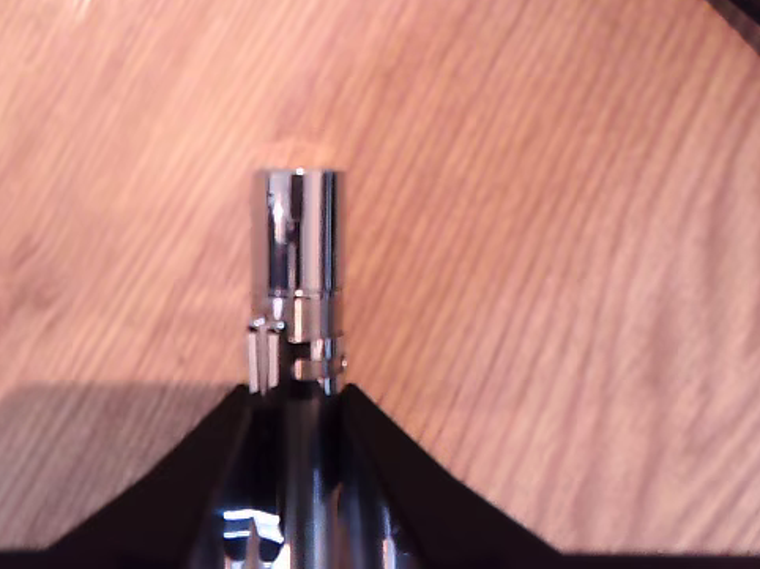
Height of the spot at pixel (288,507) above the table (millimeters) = 20
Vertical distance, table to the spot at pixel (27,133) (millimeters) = 0
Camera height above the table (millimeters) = 135
